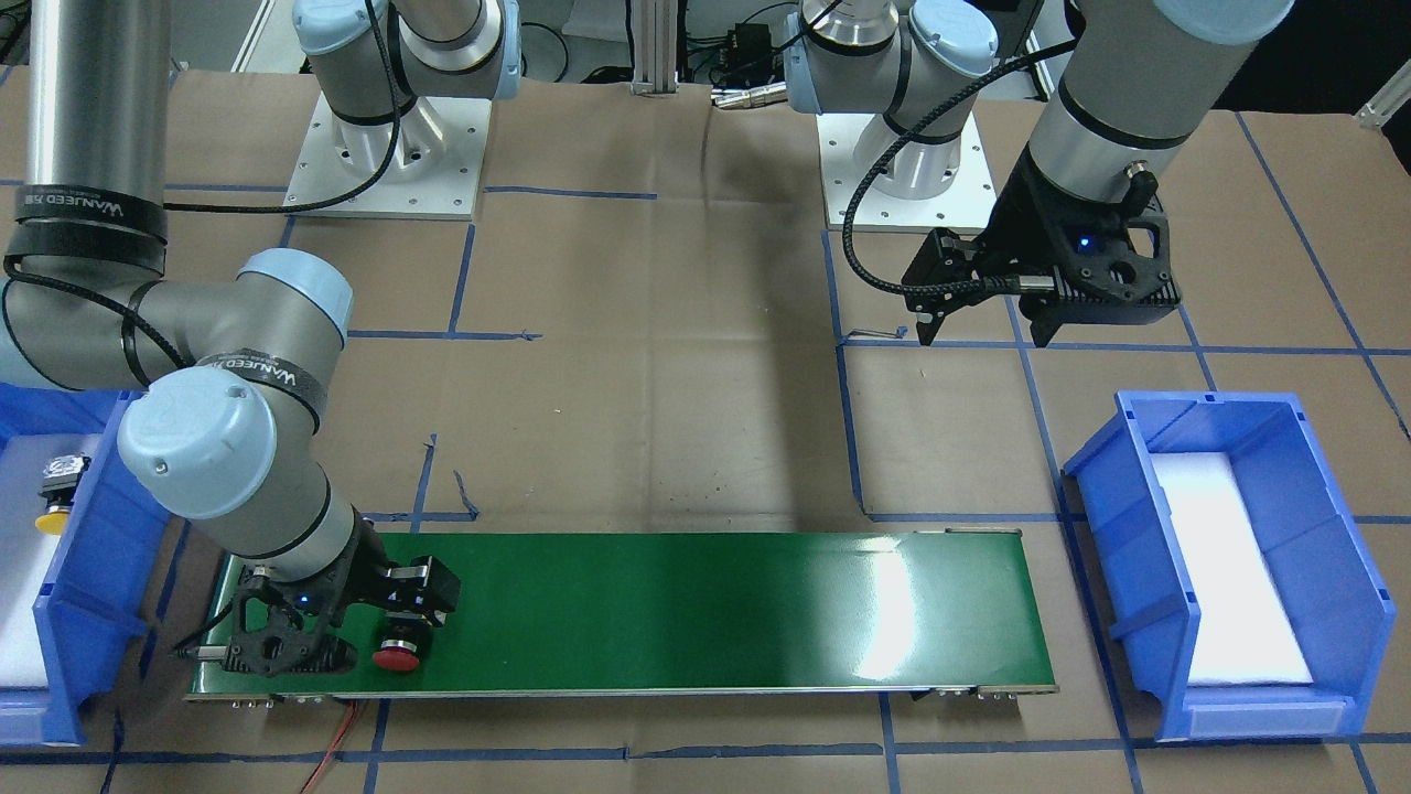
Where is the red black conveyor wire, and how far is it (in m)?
(351, 707), 0.734 m
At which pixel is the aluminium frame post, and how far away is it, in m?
(656, 22), 1.089 m
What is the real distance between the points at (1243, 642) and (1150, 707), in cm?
12.1
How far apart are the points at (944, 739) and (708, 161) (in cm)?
81.8
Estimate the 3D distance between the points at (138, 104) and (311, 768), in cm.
57.5
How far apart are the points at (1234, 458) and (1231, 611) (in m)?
0.182
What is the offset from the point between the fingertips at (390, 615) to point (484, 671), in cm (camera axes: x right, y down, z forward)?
8.1, 5.3, 0.9
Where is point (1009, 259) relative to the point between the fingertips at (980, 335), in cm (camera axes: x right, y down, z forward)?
-1.3, -4.2, -9.1
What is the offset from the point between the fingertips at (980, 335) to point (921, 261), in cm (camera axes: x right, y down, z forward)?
-6.5, -4.5, -6.6
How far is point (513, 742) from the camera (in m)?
0.737
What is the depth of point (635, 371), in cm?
94.8
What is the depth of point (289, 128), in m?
1.130
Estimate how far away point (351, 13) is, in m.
0.881
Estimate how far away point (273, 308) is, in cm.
49.9
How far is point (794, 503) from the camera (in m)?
0.871
